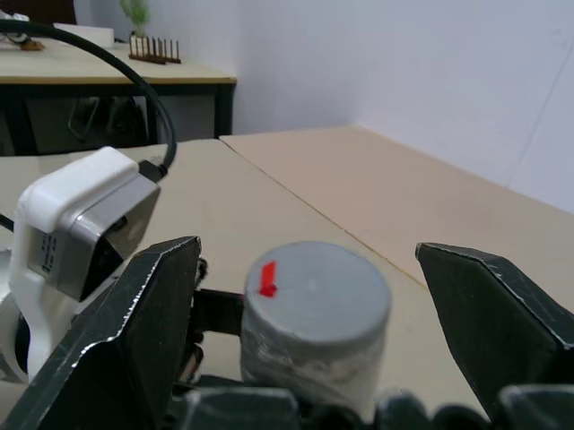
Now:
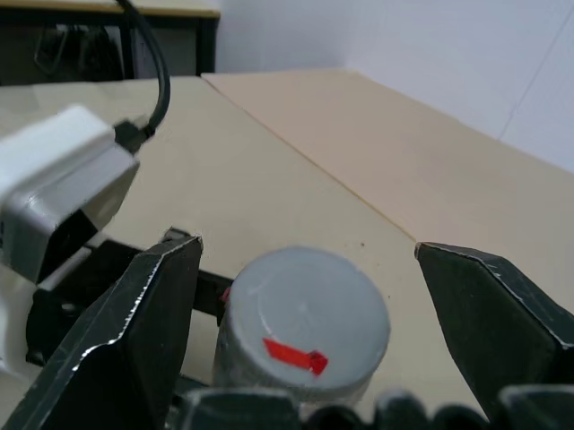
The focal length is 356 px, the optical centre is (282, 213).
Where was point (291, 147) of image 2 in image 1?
[301, 199]
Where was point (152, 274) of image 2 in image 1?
on the gripper
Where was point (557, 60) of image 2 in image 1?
[555, 112]
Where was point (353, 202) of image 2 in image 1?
[362, 251]
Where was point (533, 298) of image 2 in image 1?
on the gripper
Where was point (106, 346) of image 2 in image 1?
on the gripper
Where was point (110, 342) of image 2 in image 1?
on the gripper
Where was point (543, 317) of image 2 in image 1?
on the gripper
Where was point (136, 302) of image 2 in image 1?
on the gripper
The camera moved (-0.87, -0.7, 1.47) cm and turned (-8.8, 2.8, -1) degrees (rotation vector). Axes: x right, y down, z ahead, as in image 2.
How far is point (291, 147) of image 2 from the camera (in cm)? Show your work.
Same point in image 1: (301, 199)
Lens distortion: small
Without the rotation = (301, 199) rotated by (8.8, -2.8, 1) degrees = (284, 144)
Parallax in x = 284 - 291 = -7 px, too small to triangulate
Depth by eye ≈ 50.5 cm
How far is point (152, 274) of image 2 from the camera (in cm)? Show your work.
Same point in image 1: it moves with the camera, so can't triangulate
Depth by eye ≈ 7.0 cm
